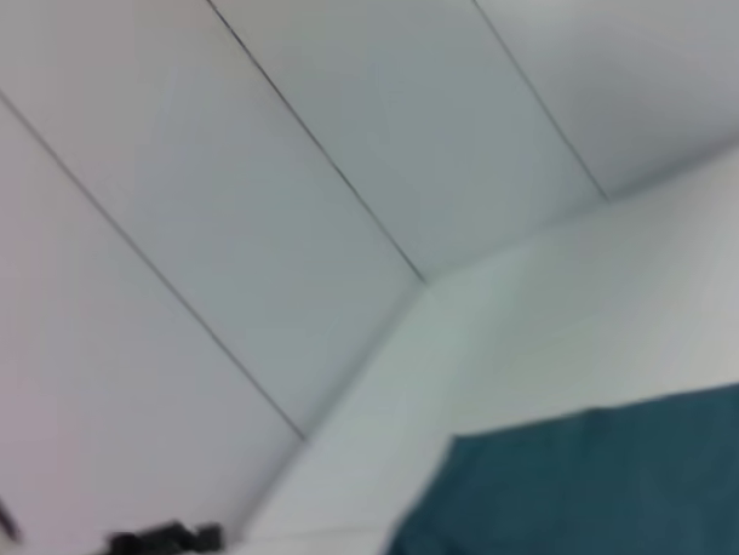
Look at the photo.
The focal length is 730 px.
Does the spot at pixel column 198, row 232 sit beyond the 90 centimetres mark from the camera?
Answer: yes
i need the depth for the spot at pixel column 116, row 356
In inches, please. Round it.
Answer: 41 inches
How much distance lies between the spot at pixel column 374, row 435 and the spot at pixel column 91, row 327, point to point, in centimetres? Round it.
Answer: 43 centimetres
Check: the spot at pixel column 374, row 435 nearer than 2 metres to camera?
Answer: yes
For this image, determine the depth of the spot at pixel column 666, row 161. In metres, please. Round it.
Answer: 1.06 metres
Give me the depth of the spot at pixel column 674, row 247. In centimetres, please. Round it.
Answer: 88 centimetres
